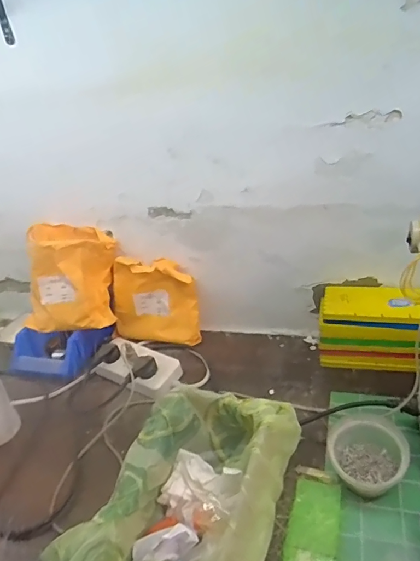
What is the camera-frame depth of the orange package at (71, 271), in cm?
78.5
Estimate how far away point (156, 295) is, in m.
0.78
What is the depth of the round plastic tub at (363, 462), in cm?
54.8
